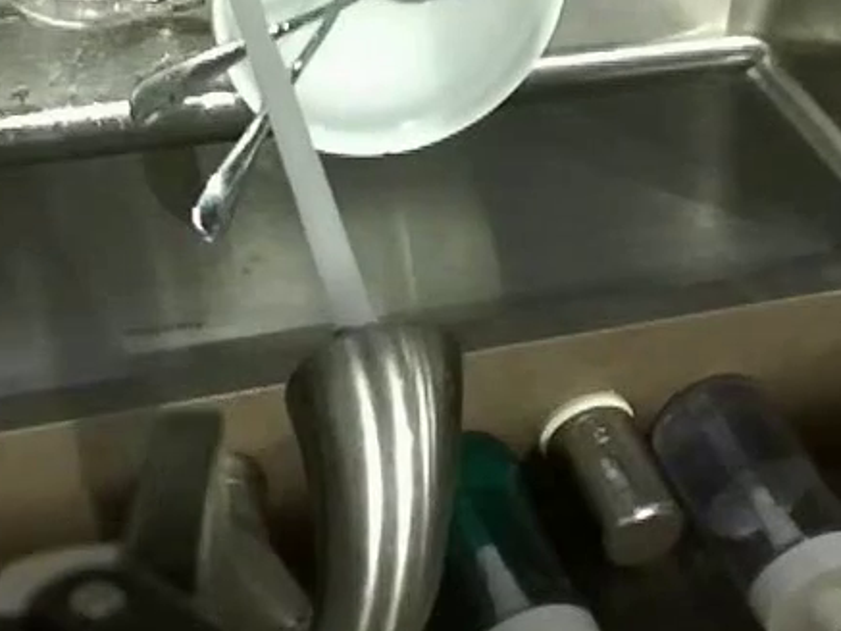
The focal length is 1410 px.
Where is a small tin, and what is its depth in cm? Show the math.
Position in the image: (620, 487)
Opposite edges: (569, 400), (662, 557)
Apparent size = √((662 − 569)² + (557 − 400)²) = 182 px
Physical size ≈ 8.2 cm
Distance = focal length × physical size ÷ apparent size = 1410 × 8.2 ÷ 182 = 63.5 cm
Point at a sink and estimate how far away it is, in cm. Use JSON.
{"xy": [649, 210], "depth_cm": 69.8}
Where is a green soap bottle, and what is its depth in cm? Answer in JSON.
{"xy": [501, 535], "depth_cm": 61.8}
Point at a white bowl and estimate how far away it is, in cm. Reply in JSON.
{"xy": [466, 64], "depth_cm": 69.4}
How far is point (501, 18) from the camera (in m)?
0.68
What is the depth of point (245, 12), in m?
0.47
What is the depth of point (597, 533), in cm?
64.9
